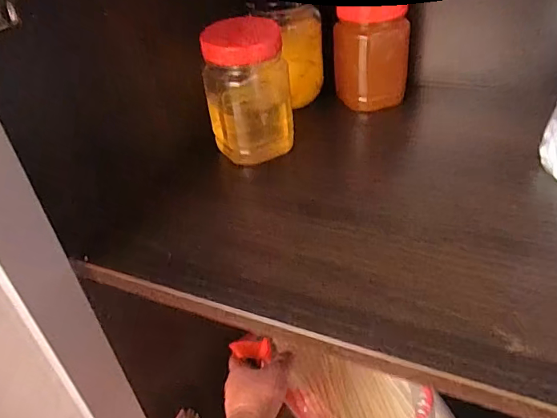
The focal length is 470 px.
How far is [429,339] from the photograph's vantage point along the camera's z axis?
0.264 meters

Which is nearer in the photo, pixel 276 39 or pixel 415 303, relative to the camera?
pixel 415 303

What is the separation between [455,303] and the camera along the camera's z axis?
0.930 feet

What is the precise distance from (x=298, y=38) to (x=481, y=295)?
1.068ft

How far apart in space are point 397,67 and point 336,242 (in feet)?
0.800

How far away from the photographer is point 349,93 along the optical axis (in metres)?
0.516

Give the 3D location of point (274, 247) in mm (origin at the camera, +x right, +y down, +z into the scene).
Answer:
(-3, 29, 346)

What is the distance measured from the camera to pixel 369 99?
50.7 centimetres

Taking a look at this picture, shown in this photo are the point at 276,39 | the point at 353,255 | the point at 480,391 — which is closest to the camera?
the point at 480,391

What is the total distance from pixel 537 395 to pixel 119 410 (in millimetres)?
343

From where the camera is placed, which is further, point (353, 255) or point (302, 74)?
point (302, 74)

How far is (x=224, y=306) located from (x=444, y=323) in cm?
13.5

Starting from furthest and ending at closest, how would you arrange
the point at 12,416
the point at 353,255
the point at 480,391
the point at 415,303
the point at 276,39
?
the point at 12,416 → the point at 276,39 → the point at 353,255 → the point at 415,303 → the point at 480,391

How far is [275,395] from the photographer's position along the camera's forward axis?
43.6 cm

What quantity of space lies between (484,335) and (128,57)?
332 mm

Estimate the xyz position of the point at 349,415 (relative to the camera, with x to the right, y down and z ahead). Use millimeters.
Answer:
(84, 245, 551)

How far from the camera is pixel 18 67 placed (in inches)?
11.60

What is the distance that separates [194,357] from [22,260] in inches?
11.89

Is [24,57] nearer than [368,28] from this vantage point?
Yes

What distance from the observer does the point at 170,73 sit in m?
0.421

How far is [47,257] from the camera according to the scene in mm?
324

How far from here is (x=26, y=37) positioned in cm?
29.8

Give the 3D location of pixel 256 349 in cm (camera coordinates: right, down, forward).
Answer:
(-2.5, 15.6, 51.4)
